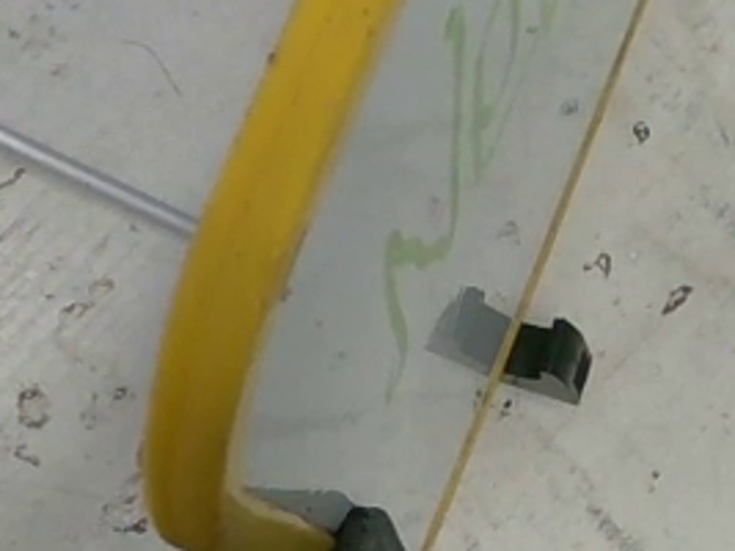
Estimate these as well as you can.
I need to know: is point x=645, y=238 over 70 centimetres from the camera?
no

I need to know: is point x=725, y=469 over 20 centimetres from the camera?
yes

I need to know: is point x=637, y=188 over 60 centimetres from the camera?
no

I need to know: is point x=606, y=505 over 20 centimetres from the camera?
yes

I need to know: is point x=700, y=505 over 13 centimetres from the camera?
yes

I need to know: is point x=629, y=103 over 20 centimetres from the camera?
yes

